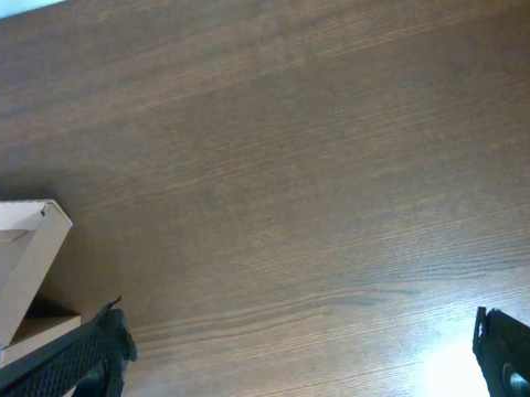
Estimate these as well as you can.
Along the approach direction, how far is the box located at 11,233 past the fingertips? About 26.7 cm along the axis.
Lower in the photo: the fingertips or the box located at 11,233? The fingertips are lower in the photo.
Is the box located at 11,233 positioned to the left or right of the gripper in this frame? Should be left.
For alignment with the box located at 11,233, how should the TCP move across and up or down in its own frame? The gripper should go 32.8 cm to the left and 12.8 cm down.
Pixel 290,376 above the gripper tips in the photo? No.
